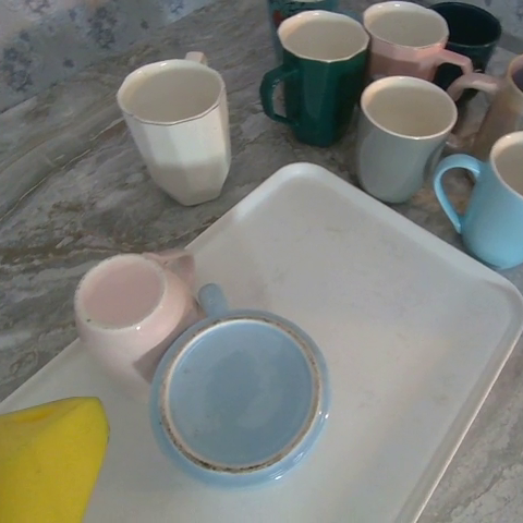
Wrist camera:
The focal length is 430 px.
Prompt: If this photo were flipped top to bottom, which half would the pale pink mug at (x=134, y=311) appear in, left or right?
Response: Left.

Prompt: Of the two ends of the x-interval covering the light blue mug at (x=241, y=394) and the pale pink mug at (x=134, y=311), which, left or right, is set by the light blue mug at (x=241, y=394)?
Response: Right.

